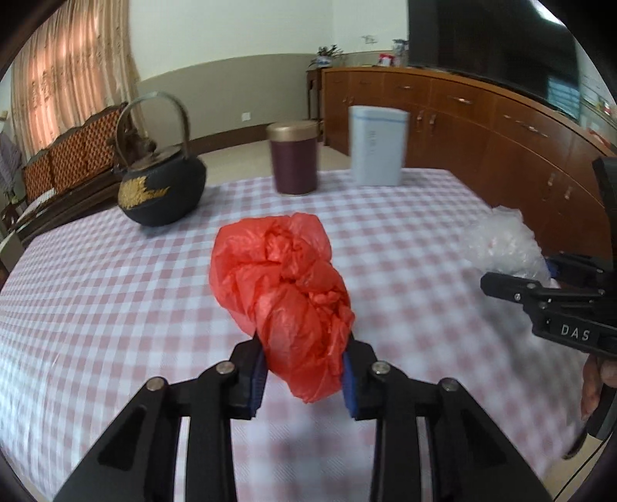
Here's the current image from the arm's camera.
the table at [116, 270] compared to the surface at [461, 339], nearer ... the surface at [461, 339]
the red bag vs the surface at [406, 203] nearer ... the red bag
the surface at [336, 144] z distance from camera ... 1847mm
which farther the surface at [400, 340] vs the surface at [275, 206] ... the surface at [275, 206]
